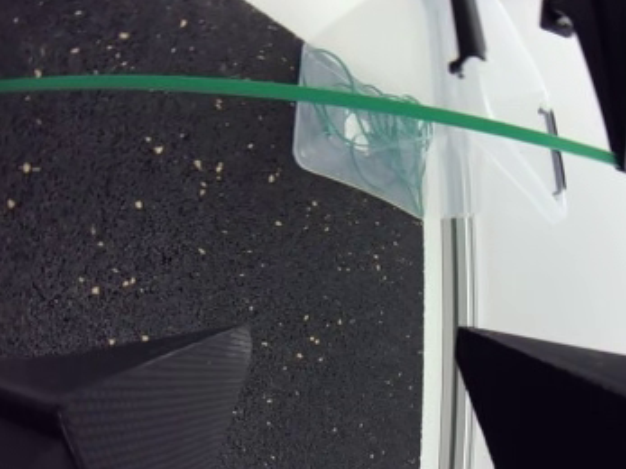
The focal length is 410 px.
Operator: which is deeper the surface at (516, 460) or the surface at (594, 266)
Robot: the surface at (594, 266)
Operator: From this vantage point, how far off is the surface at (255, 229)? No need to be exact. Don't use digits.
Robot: thirty-one centimetres
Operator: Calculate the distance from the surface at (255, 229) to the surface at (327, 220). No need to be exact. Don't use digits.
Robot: nine centimetres
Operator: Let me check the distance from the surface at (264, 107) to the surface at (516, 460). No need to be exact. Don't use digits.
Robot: thirty-one centimetres
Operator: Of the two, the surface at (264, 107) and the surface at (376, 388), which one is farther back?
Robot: the surface at (376, 388)
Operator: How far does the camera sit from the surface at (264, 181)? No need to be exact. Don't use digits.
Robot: thirty-two centimetres
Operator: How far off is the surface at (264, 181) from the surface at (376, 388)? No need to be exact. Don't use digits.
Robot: twenty-three centimetres
